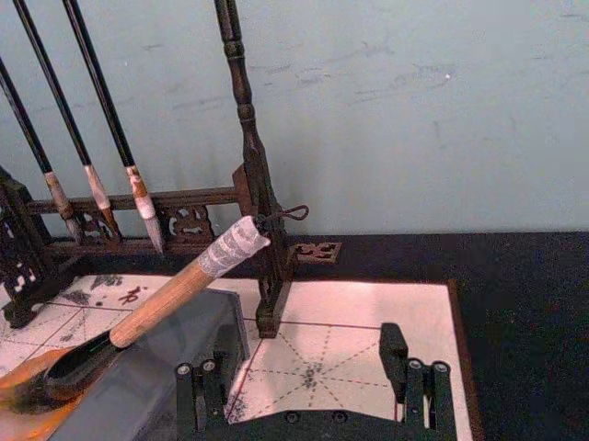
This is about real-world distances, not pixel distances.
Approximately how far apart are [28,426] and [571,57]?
18.40 inches

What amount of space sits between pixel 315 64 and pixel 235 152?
0.415 ft

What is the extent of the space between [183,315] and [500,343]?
21.1 centimetres

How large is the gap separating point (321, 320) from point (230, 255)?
0.529 feet

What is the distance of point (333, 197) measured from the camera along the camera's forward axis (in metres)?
0.39

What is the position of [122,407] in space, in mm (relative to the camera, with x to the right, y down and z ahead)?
(-83, 91, 175)

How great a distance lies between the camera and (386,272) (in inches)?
12.98

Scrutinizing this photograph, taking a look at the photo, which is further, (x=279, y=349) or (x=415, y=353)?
(x=279, y=349)

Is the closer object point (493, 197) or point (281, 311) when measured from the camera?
point (281, 311)

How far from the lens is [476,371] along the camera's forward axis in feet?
0.75

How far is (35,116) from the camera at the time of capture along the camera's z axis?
0.44 m

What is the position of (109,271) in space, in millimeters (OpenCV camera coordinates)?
(-207, 58, 409)

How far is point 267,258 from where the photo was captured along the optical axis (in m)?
0.28

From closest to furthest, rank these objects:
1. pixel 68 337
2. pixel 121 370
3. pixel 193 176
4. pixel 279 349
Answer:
1. pixel 121 370
2. pixel 279 349
3. pixel 68 337
4. pixel 193 176

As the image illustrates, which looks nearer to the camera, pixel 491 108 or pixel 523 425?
pixel 523 425

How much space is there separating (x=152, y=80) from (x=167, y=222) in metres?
0.17

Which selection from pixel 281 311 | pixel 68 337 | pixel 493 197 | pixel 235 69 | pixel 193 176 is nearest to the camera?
pixel 235 69

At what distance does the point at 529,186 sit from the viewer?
1.101ft

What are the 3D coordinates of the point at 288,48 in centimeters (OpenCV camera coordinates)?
(-0.3, -15.9, 33.1)

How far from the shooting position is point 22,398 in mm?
246

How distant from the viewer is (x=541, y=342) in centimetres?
23.8

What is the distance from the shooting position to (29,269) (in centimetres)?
35.8

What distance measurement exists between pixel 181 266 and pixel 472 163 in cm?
31.4
